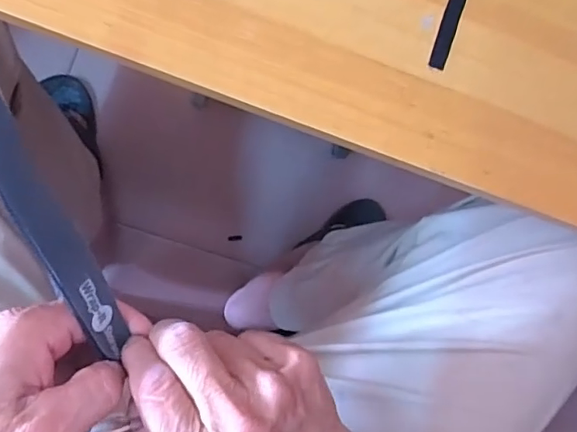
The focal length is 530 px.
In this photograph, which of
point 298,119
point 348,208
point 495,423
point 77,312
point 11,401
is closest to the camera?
point 11,401

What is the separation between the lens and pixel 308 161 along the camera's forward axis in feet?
2.62

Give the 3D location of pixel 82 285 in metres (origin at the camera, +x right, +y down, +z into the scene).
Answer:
(-0.093, 0.031, 0.240)

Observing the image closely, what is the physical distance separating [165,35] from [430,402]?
0.29 meters

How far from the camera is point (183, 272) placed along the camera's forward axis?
0.79 m

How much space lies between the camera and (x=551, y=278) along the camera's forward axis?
36.2 cm

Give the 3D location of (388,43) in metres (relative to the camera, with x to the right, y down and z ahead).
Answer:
(0.058, -0.100, 0.310)

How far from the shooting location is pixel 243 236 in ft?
2.58

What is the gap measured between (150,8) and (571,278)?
0.31 metres

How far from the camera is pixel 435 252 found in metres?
0.42

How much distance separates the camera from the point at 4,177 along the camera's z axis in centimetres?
20.8

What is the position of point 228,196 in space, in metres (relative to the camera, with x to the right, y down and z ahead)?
(-0.088, -0.028, 0.777)

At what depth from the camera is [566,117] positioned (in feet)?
1.08

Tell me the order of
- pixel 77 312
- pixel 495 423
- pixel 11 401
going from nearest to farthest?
pixel 11 401 < pixel 77 312 < pixel 495 423

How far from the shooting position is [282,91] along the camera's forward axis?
0.30m

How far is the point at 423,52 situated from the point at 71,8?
0.20 meters

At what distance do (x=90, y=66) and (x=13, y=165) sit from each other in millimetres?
611

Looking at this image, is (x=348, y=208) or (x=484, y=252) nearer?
(x=484, y=252)

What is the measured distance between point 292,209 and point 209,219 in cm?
12.5

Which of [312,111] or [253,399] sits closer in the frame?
[253,399]

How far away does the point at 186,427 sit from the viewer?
228 millimetres

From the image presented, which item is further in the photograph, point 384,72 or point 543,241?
point 543,241

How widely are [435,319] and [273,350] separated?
0.16 meters
